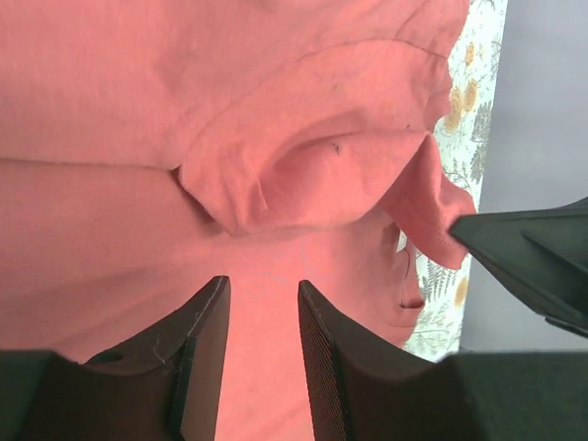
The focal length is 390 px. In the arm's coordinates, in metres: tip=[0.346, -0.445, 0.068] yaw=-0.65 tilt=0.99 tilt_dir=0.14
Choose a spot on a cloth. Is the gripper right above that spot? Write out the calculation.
Cloth: at (151, 147)
Where the gripper would land: (191, 264)
Error right in the picture ≈ -0.021 m
Error up in the picture ≈ 0.053 m
Picture right, in the arm's axes = (cos(yaw), sin(yaw)) = (cos(-0.65), sin(-0.65)) = (0.796, -0.605)
Picture up, in the arm's axes = (-sin(yaw), cos(yaw)) = (0.605, 0.796)
Move = error right × picture right + error up × picture up = -0.021 × (0.796, -0.605) + 0.053 × (0.605, 0.796) = (0.015, 0.055) m
Target = tip + move = (0.346, -0.445) + (0.015, 0.055) = (0.361, -0.390) m
Length of the move = √(0.015² + 0.055²) = 0.057 m
Lined up (within 0.02 m)? 0.057 ≥ 0.02, so no
